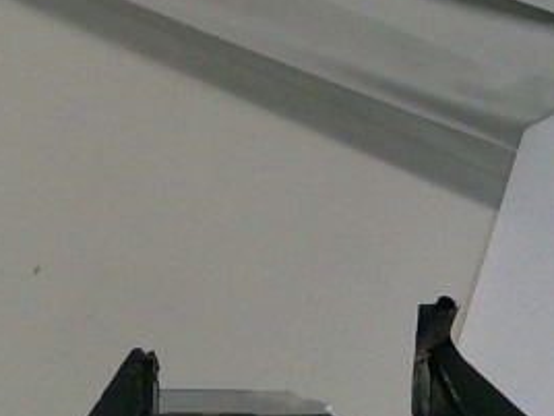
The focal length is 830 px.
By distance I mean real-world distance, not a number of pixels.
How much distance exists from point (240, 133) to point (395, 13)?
0.22 metres

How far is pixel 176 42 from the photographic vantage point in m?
0.85

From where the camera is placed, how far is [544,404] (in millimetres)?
691

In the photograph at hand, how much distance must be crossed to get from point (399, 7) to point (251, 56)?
0.707ft

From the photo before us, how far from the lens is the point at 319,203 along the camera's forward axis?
870 millimetres

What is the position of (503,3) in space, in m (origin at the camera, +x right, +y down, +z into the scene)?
(0.175, -0.160, 0.658)

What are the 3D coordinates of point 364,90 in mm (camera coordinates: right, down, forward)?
(93, -127, 899)

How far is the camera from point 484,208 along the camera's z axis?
2.996 feet

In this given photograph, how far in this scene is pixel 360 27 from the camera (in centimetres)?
76.8

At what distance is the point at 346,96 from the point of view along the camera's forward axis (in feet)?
2.93

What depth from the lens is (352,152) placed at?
887 mm

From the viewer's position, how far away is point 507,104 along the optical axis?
0.86m

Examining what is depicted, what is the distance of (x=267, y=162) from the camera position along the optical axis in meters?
0.86

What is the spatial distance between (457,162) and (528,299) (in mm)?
192

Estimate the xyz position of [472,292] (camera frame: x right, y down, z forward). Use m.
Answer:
(0.202, 0.088, 0.895)
